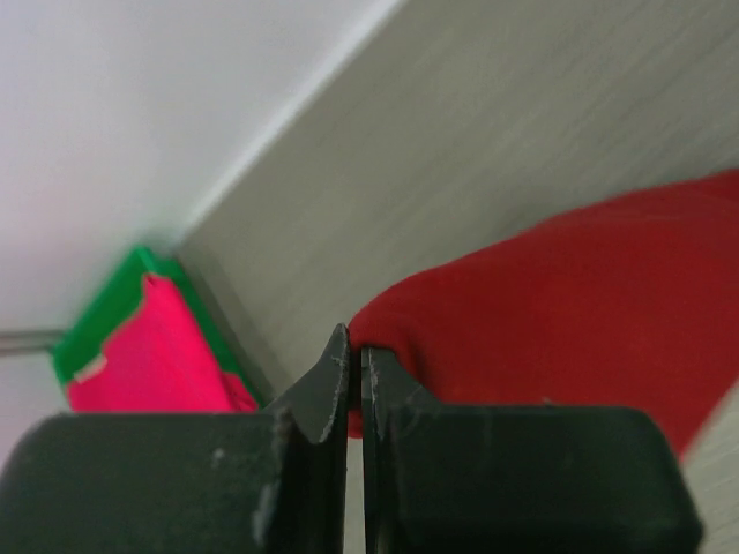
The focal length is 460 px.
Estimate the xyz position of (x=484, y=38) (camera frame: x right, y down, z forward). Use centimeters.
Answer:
(12.2, -25.8, 48.2)

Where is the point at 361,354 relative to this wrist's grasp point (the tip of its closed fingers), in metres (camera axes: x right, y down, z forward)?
(0.001, 0.001, -0.031)

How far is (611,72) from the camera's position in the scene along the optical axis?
1.384 ft

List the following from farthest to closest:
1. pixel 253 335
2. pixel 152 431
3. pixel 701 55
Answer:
pixel 253 335
pixel 701 55
pixel 152 431

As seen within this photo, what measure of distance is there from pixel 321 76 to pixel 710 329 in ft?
1.536

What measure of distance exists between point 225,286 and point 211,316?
0.046 m

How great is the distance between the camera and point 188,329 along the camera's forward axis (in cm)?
53.3

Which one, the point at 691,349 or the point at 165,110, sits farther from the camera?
the point at 165,110

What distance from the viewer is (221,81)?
18.60 inches

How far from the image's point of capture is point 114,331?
2.051 feet

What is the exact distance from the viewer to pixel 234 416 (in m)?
0.034

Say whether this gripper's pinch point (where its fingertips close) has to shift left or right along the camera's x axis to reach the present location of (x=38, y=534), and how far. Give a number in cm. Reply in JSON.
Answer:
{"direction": "left", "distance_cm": 1.8}

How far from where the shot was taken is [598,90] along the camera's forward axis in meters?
0.426

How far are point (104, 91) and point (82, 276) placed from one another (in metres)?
0.275

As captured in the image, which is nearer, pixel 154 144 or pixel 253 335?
pixel 154 144

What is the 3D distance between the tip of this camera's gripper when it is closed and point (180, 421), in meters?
0.116

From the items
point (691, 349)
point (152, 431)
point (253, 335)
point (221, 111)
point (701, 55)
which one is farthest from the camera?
point (253, 335)

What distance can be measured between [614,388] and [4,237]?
583 mm

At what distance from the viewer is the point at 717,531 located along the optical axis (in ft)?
1.169

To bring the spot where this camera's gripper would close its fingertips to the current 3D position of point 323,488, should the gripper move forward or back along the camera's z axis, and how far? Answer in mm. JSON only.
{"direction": "back", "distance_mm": 96}

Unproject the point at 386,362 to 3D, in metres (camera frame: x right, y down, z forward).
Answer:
(0.004, 0.020, 0.110)

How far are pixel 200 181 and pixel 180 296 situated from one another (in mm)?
146

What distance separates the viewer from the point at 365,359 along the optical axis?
0.114m

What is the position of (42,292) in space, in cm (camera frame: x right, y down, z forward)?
(-41.7, 1.7, 56.9)

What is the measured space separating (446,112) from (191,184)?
0.322m

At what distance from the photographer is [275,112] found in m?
0.548

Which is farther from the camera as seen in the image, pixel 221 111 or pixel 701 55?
pixel 221 111
